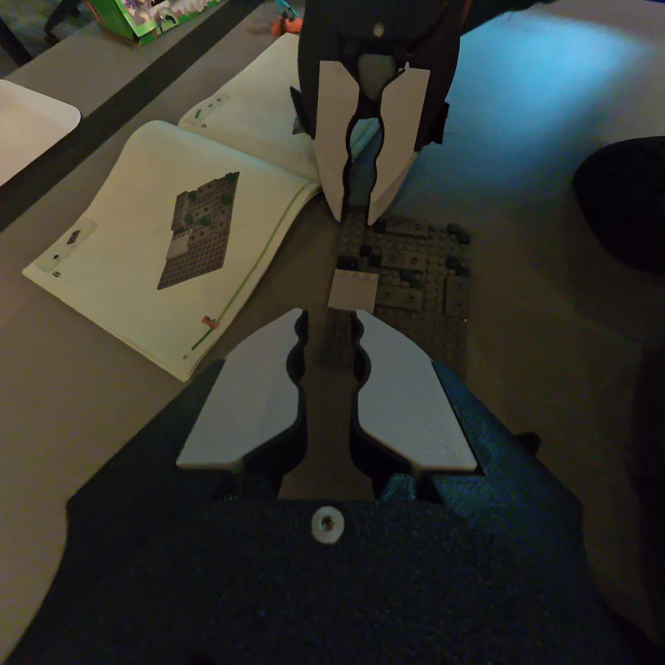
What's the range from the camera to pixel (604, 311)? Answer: 19.5 centimeters
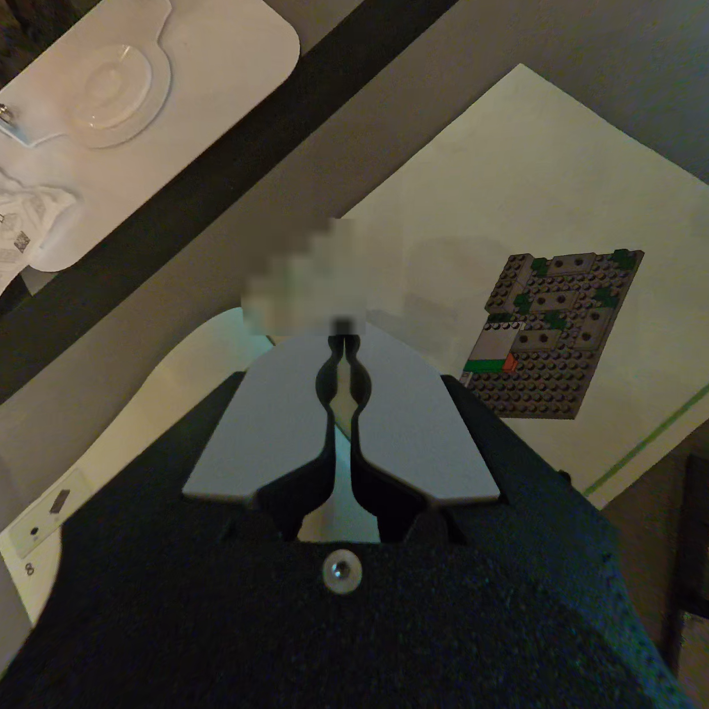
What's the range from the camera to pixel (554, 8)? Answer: 17.7 centimeters
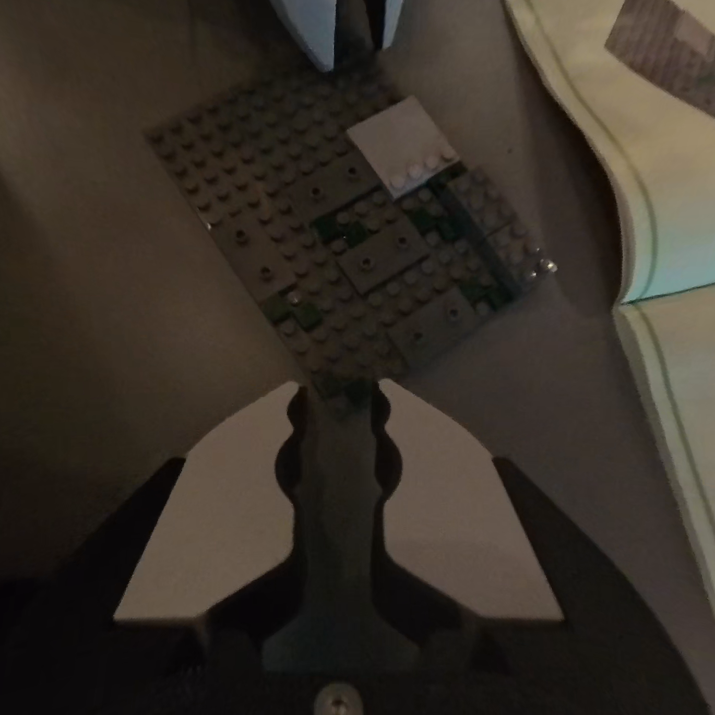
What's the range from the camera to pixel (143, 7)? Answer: 18.3 centimeters
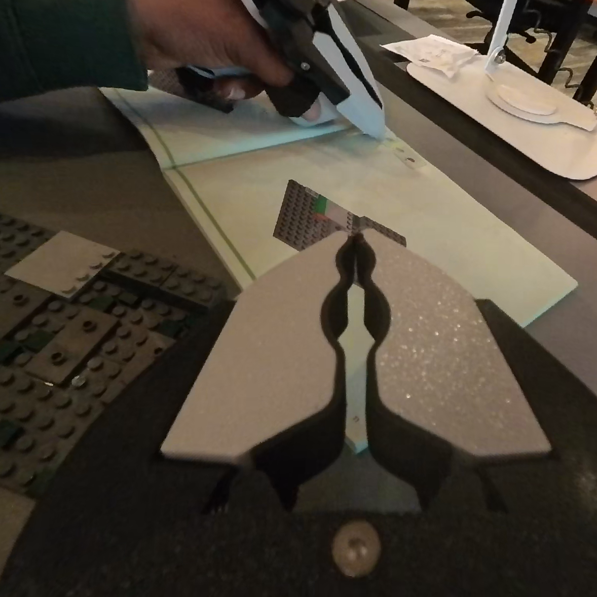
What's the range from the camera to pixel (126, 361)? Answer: 18.0 centimeters
